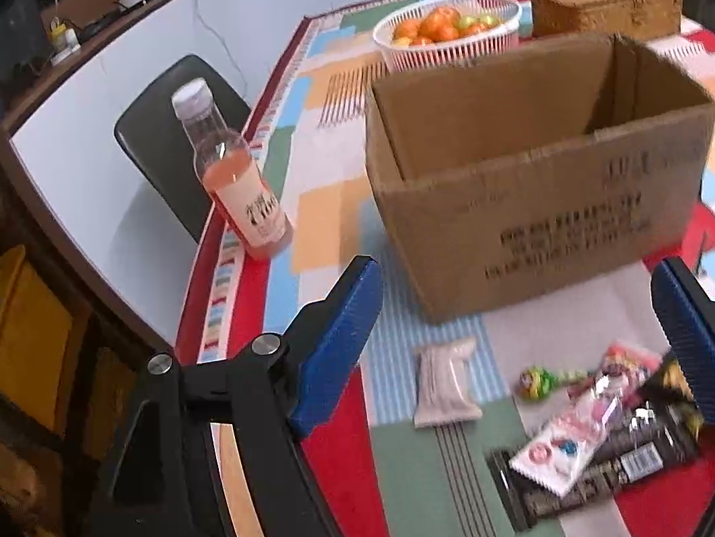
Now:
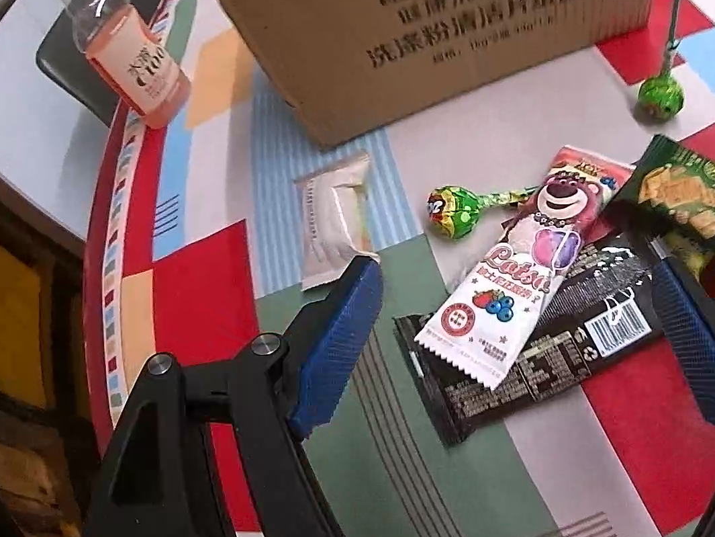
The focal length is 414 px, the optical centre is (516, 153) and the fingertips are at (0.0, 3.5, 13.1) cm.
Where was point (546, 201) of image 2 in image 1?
[601, 381]
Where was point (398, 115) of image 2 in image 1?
[493, 306]
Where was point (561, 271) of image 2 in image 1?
[608, 426]
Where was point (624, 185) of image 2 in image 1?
[653, 373]
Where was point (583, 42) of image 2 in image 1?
[633, 258]
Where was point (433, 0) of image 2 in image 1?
[536, 241]
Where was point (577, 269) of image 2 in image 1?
[618, 426]
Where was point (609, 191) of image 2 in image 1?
[643, 376]
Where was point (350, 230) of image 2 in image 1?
[461, 390]
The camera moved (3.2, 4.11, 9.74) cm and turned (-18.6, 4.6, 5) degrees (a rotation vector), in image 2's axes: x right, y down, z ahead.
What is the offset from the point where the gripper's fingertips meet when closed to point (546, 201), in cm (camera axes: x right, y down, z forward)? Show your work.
Same point in image 1: (601, 381)
Lens distortion: too large to triangulate
Depth: about 18.8 cm
Right of the camera = (x - centre x) * depth / focal length = (546 - 516) * 18.8 / 414 = 1.4 cm
Down from the camera = (y - centre y) * depth / focal length = (201 - 153) * 18.8 / 414 = 2.2 cm
From the fingertips = (right, down, depth) - fingertips = (1.4, 2.2, 18.8) - (0.0, 3.5, 13.1) = (1.4, -1.3, 5.7) cm
Between the fingers? no
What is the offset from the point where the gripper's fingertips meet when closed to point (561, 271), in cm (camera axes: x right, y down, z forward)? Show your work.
Same point in image 1: (608, 426)
Lens distortion: too large to triangulate
Depth: about 16.5 cm
Right of the camera: about 1.8 cm
Down from the camera: about 4.9 cm
From the fingertips = (right, down, depth) - fingertips = (1.8, 4.9, 16.5) - (0.0, 3.5, 13.1) = (1.8, 1.4, 3.4) cm
Between the fingers? no
